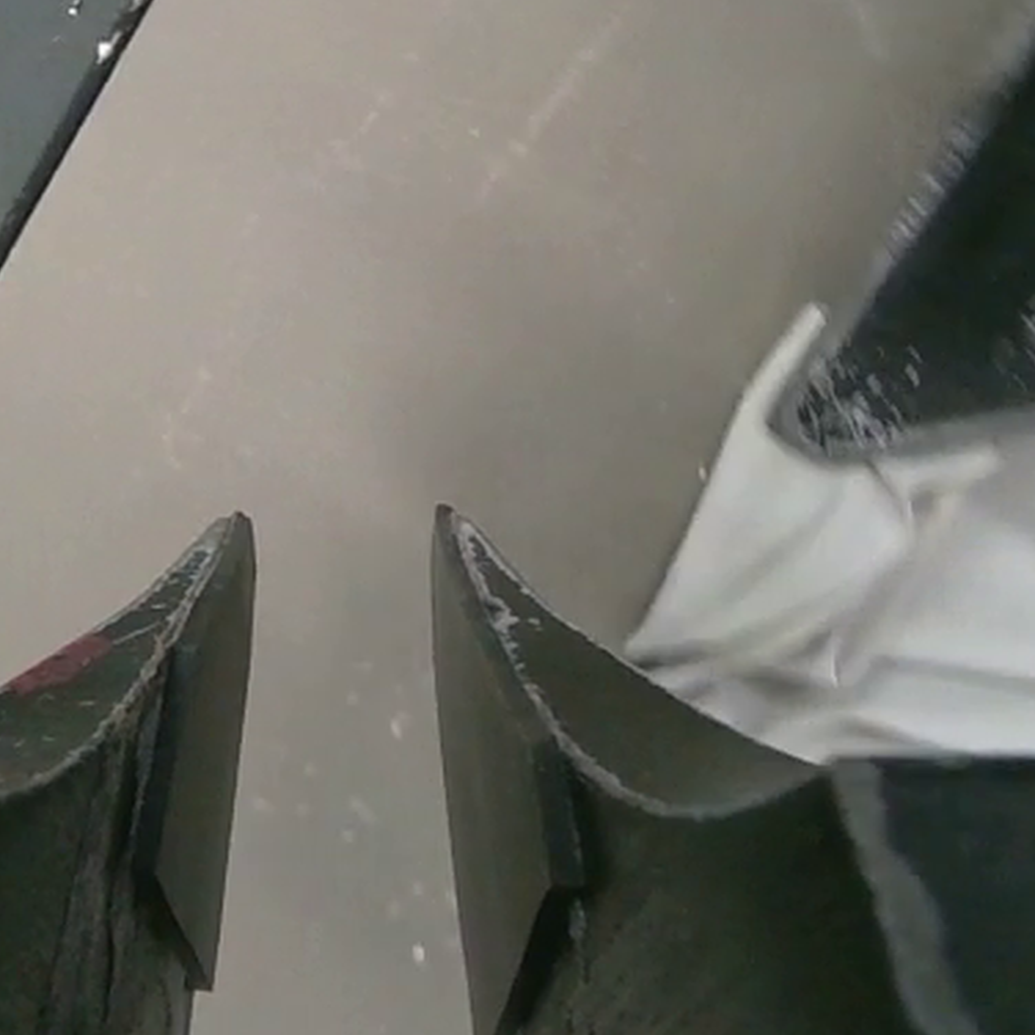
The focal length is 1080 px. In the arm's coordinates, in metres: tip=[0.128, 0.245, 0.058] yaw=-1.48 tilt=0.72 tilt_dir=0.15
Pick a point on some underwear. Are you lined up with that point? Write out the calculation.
Underwear: pixel (975, 582)
Spot straight below the gripper: (361, 464)
Gap right in the image ~ 0.113 m
Gap up in the image ~ -0.019 m
Image right, in the arm's axes = (cos(yaw), sin(yaw)) = (cos(-1.48), sin(-1.48)) = (0.091, -0.996)
Image up, in the arm's axes = (-sin(yaw), cos(yaw)) = (0.996, 0.091)
Move = gap right * image right + gap up * image up = 0.113 * (0.091, -0.996) + (-0.019) * (0.996, 0.091) = (-0.009, -0.114) m
Target = tip + move = (0.128, 0.245) + (-0.009, -0.114) = (0.119, 0.131) m
Distance to move = sqrt((-0.009)**2 + (-0.114)**2) = 0.114 m
Lined up (within 0.02 m)? 0.114 >= 0.02, so no
